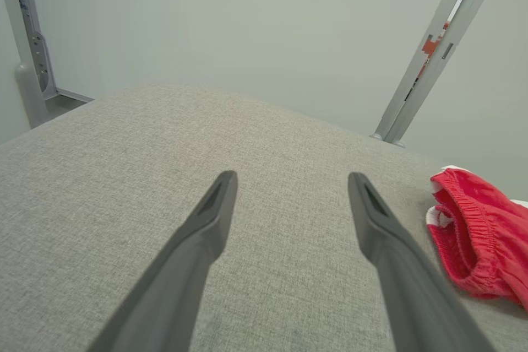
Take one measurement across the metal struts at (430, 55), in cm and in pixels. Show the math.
Real size ≈ 7.4 cm
Endpoints: (418, 48), (446, 64)
Size in pixels = √((446 − 418)² + (64 − 48)²) = 32 px
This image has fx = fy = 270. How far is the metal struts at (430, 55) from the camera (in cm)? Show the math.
Distance from the camera = focal length × real size ÷ size in pixels = 270 × 7.4 ÷ 32 = 62.4 cm
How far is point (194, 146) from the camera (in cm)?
27.4
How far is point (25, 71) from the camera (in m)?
0.55
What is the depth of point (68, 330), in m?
0.14
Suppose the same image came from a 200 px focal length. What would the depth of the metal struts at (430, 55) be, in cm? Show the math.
Distance from the camera = focal length × real size ÷ size in pixels = 200 × 7.4 ÷ 32 = 46.2 cm
